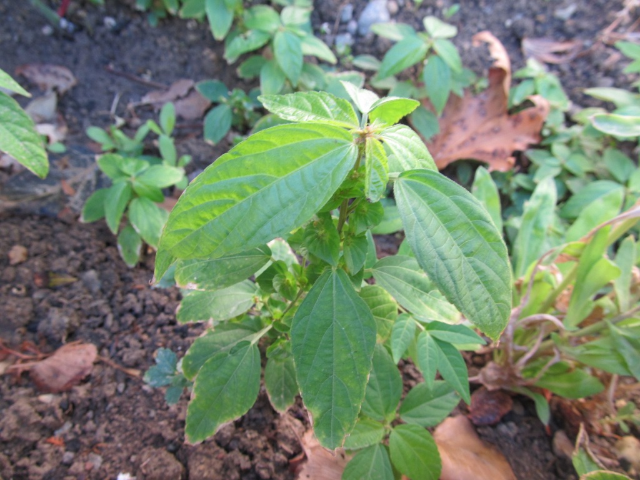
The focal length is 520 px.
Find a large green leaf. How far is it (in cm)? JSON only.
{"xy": [260, 190], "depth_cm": 15.6}
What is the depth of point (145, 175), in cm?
28.3
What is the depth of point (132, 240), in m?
0.285
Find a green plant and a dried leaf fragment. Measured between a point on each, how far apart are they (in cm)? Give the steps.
Green plant: pixel (136, 184), depth ~ 27.8 cm
Dried leaf fragment: pixel (487, 120), depth ~ 36.0 cm
Gap in the image plane ~ 22.3 cm
Depth gap = 36.0 - 27.8 = 8.2 cm
Total distance = sqrt(gap in the image plane**2 + depth gap**2) = sqrt(22.3**2 + 8.2**2) = 23.8 cm
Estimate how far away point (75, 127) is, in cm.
34.7
